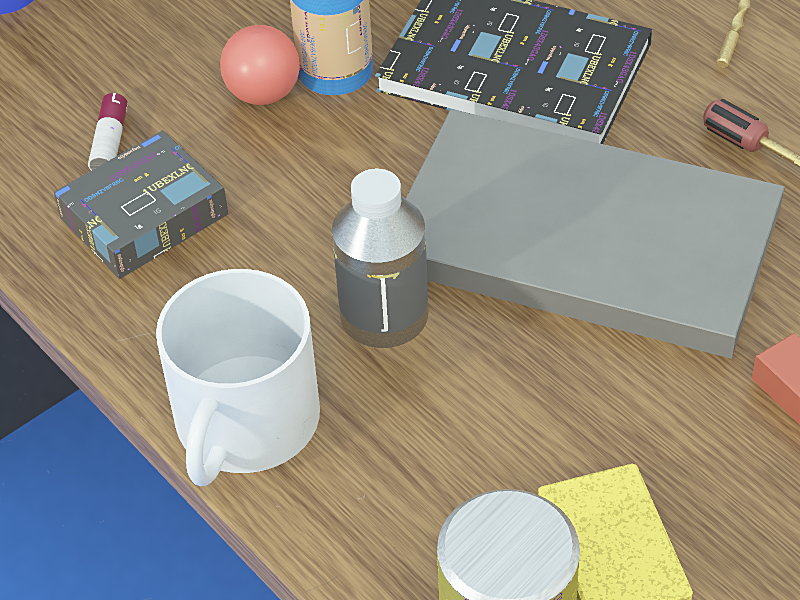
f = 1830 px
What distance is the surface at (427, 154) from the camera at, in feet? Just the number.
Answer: 4
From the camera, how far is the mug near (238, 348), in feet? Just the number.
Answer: 4
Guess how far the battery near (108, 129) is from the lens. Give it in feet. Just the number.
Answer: 4
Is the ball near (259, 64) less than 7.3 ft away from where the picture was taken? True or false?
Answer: true
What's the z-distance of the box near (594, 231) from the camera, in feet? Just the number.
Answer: 4
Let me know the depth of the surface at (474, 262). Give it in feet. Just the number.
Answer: 4
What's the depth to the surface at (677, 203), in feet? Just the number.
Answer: 4
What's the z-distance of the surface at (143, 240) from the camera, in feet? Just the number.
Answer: 4
